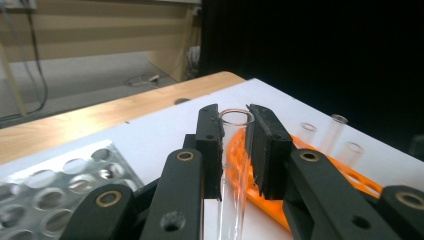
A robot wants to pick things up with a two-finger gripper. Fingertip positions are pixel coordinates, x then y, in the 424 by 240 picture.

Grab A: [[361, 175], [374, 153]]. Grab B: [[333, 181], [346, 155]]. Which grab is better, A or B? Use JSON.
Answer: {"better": "B", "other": "finger_hits_object"}

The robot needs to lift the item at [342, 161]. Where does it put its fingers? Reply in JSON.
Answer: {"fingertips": [[316, 154], [365, 181]]}

